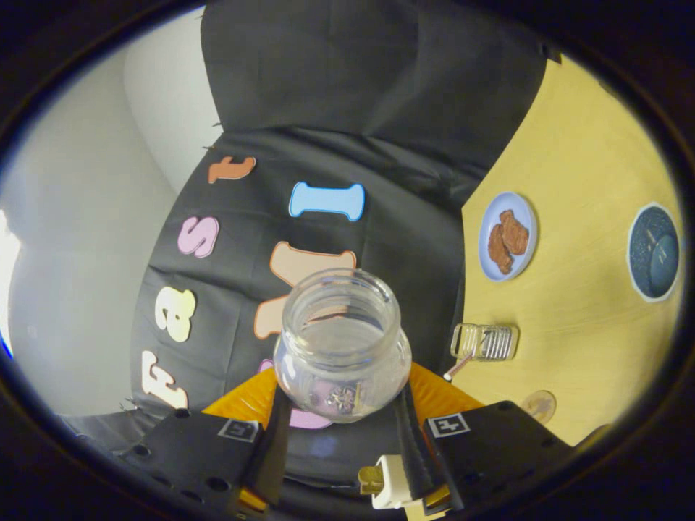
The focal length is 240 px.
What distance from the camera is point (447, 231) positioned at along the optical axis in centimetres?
81.2

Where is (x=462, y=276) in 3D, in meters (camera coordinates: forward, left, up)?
(0.756, -0.398, -0.059)

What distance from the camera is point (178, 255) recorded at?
891 mm

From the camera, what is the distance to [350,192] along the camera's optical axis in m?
0.95

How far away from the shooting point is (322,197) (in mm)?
954

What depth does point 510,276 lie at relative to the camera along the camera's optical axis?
39.4 cm

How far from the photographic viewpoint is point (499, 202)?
47.2 centimetres

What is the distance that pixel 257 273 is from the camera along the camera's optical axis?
829 mm

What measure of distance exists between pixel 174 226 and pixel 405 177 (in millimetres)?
1150

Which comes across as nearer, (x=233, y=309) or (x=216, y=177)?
(x=233, y=309)

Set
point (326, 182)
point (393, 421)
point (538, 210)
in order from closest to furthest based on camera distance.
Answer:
point (538, 210)
point (393, 421)
point (326, 182)

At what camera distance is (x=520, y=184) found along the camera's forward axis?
41.5 cm

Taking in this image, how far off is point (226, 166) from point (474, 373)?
150.1 cm

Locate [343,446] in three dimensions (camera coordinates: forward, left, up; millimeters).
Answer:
(561, 11, -723)

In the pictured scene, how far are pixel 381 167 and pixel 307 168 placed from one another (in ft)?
1.15

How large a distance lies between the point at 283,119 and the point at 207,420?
55.92 inches

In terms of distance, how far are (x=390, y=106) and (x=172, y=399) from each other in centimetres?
173.7

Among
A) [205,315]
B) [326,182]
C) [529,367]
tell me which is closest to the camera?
[529,367]

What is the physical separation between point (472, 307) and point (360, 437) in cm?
61.0

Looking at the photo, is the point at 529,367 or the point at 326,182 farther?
the point at 326,182

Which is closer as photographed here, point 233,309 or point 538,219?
point 538,219

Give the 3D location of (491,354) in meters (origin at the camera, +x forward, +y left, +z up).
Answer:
(0.341, -0.264, -0.193)

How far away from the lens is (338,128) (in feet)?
3.43
